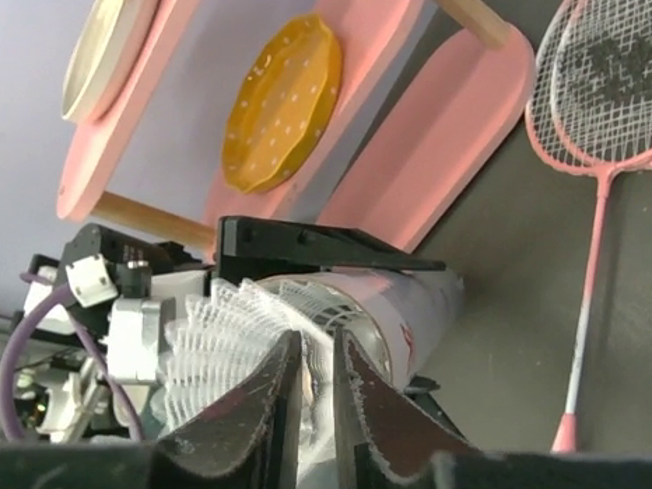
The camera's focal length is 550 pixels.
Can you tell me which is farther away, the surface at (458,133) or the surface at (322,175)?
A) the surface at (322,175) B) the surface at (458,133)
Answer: A
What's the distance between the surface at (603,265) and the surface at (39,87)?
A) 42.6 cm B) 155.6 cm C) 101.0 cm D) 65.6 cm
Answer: D
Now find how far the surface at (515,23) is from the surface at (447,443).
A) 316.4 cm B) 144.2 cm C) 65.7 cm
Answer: C
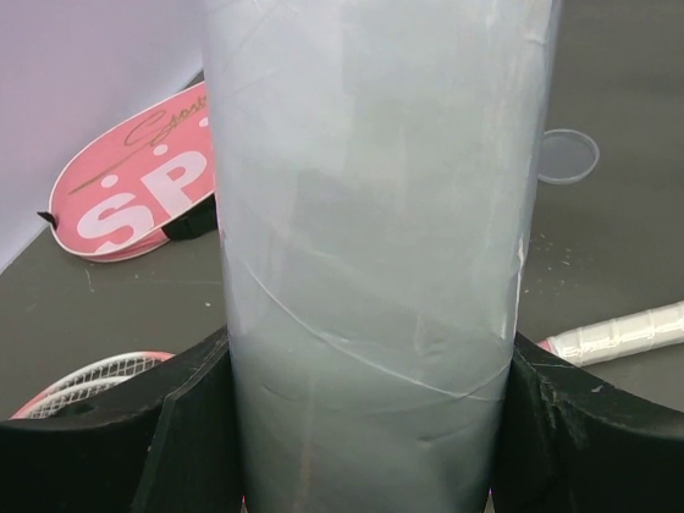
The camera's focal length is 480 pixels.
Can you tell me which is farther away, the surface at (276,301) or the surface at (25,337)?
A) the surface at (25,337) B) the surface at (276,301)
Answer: A
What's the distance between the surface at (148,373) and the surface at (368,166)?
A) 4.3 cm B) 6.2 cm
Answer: B
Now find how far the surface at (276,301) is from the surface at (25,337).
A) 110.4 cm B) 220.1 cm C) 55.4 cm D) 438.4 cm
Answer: C
